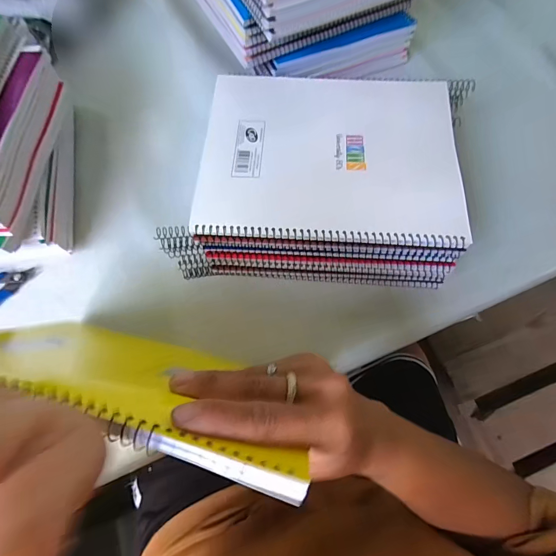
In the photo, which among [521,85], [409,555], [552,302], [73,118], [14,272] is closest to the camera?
[409,555]

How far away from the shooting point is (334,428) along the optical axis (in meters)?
0.17

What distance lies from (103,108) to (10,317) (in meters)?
0.30

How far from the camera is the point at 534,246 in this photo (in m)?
0.48

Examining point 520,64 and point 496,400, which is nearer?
point 520,64

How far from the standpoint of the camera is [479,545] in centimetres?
24.9

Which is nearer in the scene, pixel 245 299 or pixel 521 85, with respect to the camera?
pixel 245 299

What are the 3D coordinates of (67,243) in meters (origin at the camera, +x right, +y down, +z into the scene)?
(-0.234, -0.038, 0.390)

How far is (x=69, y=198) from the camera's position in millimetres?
415

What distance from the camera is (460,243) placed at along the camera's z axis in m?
0.30

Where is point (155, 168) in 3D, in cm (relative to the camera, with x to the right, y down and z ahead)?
(-15.9, -14.3, 45.6)

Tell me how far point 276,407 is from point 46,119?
0.40 metres

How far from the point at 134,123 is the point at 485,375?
1.06 meters

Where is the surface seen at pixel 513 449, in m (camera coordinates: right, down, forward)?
(0.611, 0.445, 0.912)

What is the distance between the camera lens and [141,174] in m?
0.45

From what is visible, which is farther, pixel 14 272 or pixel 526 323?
pixel 526 323

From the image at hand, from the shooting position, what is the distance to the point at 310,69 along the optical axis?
474 mm

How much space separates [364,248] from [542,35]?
1.721ft

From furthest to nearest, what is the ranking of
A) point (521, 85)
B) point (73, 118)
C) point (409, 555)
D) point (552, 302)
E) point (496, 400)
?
point (552, 302), point (496, 400), point (521, 85), point (73, 118), point (409, 555)

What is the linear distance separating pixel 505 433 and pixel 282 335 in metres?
0.88

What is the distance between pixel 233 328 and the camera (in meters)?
0.38

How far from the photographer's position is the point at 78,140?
0.46 metres
